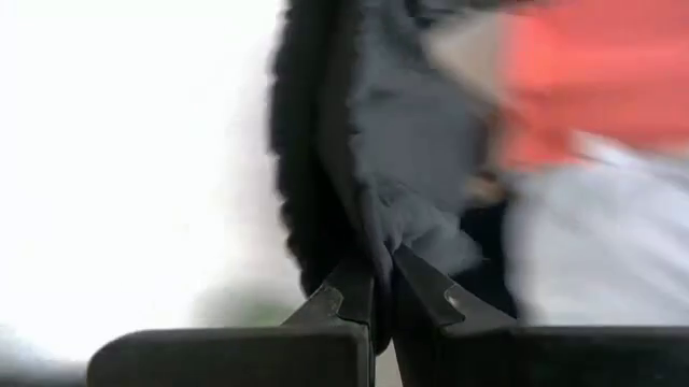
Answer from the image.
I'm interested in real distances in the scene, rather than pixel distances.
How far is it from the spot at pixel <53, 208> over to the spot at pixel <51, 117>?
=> 9.5 centimetres
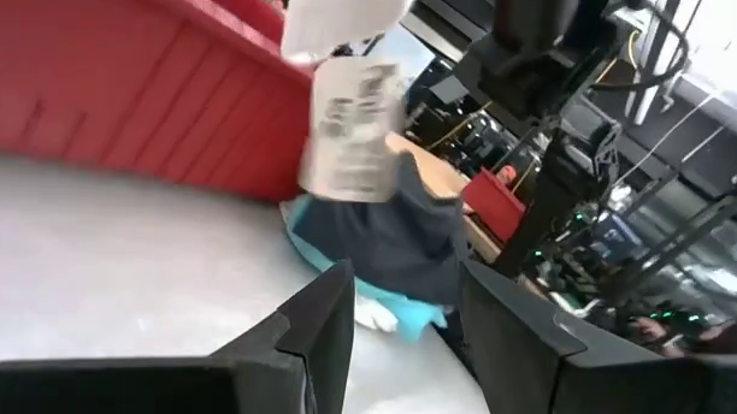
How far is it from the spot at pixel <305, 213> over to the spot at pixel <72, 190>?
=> 27.9 centimetres
